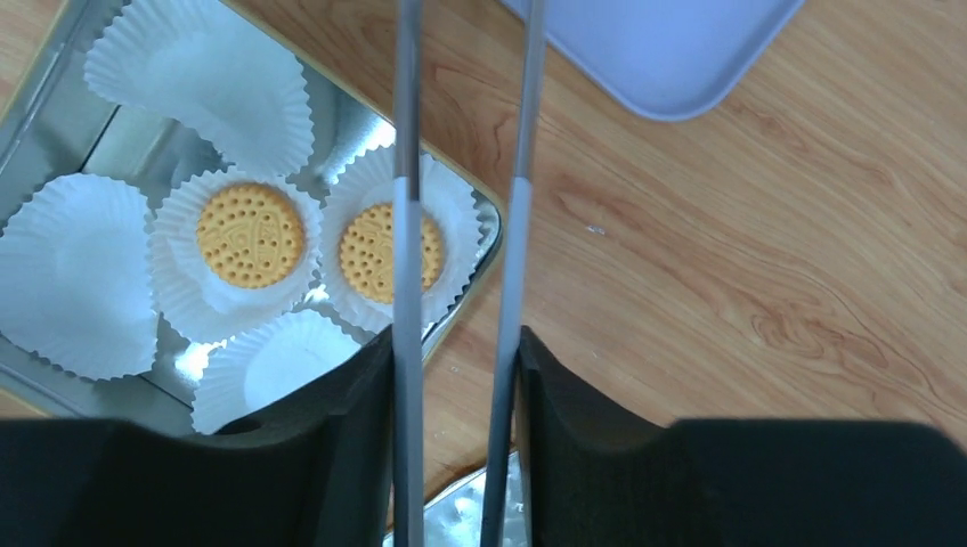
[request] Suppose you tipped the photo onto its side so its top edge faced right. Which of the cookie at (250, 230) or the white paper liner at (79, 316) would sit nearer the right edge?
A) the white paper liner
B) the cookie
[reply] B
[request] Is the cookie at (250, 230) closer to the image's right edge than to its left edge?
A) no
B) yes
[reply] A
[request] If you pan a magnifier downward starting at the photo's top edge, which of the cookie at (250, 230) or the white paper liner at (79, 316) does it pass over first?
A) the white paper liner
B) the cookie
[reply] B
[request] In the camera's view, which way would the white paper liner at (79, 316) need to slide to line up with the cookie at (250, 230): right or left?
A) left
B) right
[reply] B
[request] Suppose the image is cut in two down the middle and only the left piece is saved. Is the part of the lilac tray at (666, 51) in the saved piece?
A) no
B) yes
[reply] A
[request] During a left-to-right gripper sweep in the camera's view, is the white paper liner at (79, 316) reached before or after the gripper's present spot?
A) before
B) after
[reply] A
